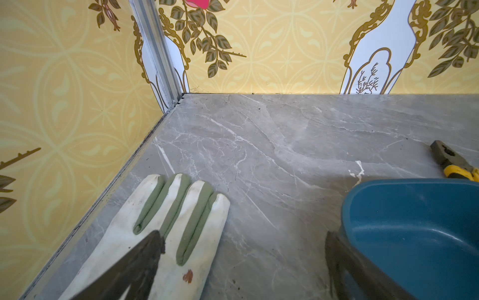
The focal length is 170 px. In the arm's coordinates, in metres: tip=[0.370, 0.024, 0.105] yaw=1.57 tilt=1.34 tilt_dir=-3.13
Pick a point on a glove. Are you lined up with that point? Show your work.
Glove: pixel (178, 208)
Where the gripper would land if it went straight down: (246, 287)
Gap right in the picture ≈ -0.085 m
Gap up in the picture ≈ 0.075 m
Picture right, in the arm's axes = (cos(yaw), sin(yaw)) = (cos(1.57), sin(1.57)) = (0.001, 1.000)
Picture up, in the arm's axes = (-sin(yaw), cos(yaw)) = (-1.000, 0.001)
Move = gap right * picture right + gap up * picture up = -0.085 * (0.001, 1.000) + 0.075 * (-1.000, 0.001) = (-0.075, -0.085) m
Goal = tip + move = (0.370, 0.024) + (-0.075, -0.085) = (0.295, -0.061) m
Distance to move = sqrt((-0.075)^2 + (-0.085)^2) = 0.113 m
Lined up (within 0.02 m)? 0.113 >= 0.02, so no
